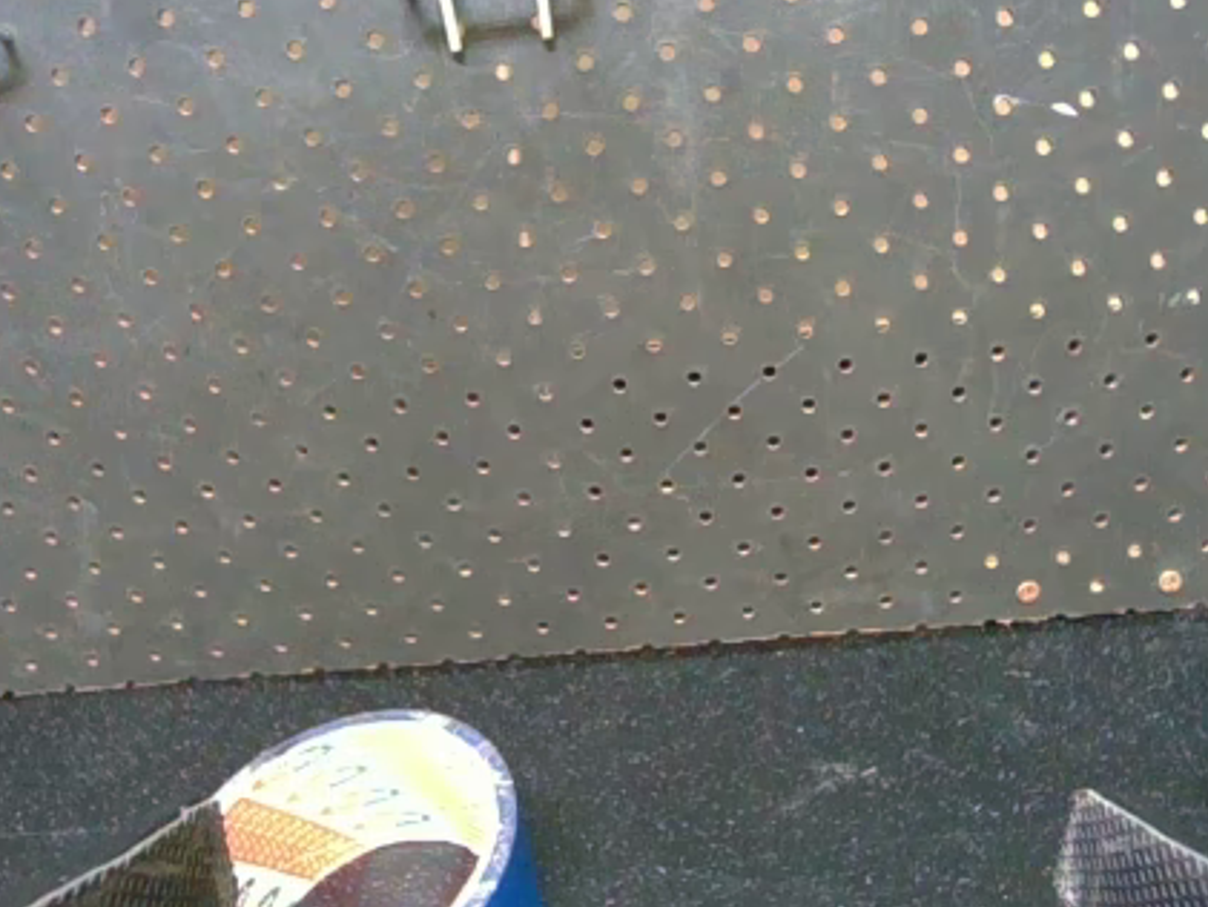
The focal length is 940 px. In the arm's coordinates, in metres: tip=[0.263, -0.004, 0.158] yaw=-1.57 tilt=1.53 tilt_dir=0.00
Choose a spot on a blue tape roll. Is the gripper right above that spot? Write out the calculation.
Blue tape roll: pixel (368, 873)
Where the gripper would land: below the image
Gap right in the image: about -0.100 m
Gap up in the image: about 0.116 m
Image right, in the arm's axes = (cos(yaw), sin(yaw)) = (cos(-1.57), sin(-1.57)) = (0.001, -1.000)
Image up, in the arm's axes = (-sin(yaw), cos(yaw)) = (1.000, 0.001)
Move = gap right * image right + gap up * image up = -0.100 * (0.001, -1.000) + 0.116 * (1.000, 0.001) = (0.116, 0.100) m
New position = tip + move = (0.263, -0.004) + (0.116, 0.100) = (0.379, 0.096) m
Length of the move = sqrt(0.116^2 + 0.100^2) = 0.153 m
Lined up (within 0.02 m)? 0.153 >= 0.02, so no
